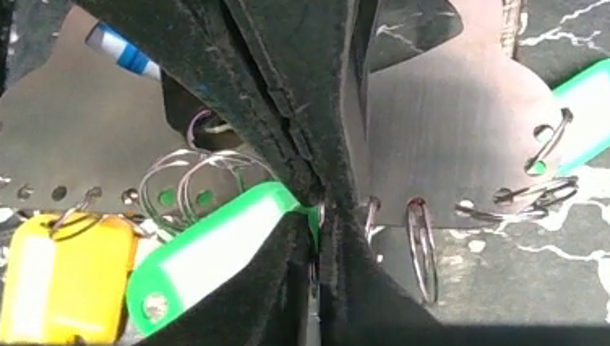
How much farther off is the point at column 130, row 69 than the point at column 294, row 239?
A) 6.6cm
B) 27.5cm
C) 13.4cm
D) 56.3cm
A
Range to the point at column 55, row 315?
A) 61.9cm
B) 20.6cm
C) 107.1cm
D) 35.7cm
B
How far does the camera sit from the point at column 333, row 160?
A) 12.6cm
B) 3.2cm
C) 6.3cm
A
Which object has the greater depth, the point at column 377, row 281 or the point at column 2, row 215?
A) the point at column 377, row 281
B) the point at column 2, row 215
B
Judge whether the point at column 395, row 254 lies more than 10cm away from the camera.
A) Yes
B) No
A
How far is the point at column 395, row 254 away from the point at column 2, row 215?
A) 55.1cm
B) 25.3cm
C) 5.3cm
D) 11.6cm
D
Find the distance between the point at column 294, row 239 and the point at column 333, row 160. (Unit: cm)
1.6cm
